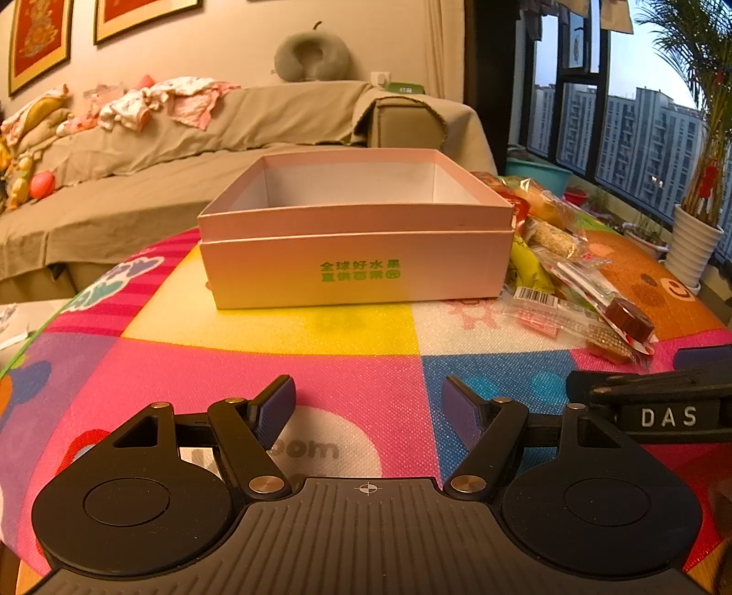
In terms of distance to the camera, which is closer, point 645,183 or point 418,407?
point 418,407

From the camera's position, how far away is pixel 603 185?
2119 mm

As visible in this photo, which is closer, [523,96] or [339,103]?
[339,103]

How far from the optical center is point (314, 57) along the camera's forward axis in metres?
1.203

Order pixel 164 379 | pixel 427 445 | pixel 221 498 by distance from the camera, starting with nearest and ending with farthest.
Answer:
pixel 221 498 → pixel 427 445 → pixel 164 379

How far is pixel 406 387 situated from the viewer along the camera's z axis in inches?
6.39

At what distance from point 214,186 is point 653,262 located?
925mm

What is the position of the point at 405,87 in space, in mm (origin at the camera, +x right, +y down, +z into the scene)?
(151, -861, 1183)

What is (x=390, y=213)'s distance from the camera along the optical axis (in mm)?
209

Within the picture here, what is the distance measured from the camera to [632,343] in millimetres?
174

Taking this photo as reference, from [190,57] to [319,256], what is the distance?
1.665 meters

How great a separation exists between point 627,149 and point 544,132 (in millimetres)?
1254

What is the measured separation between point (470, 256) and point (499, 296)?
0.039 meters

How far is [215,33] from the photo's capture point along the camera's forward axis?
1.099m

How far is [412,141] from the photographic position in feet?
2.470

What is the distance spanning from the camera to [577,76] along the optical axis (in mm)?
2055

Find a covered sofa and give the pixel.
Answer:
(182, 137)

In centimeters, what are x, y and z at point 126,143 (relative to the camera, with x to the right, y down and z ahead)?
(-107.6, -70.4, 112.7)
